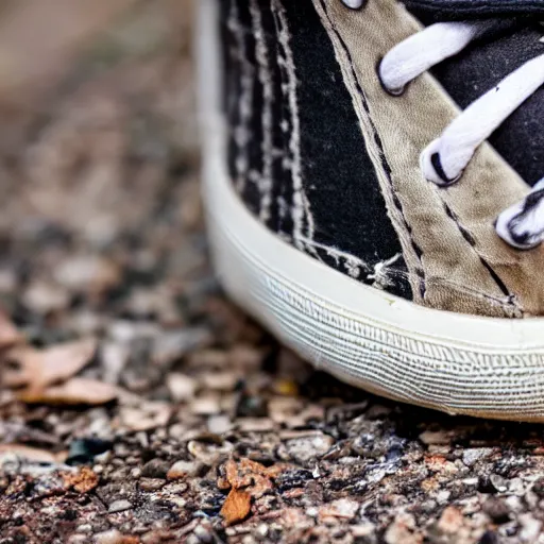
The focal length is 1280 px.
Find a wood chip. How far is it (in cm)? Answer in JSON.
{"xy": [72, 393], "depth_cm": 32.9}
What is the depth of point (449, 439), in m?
0.292
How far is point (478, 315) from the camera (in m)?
0.277
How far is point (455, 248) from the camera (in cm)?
27.7
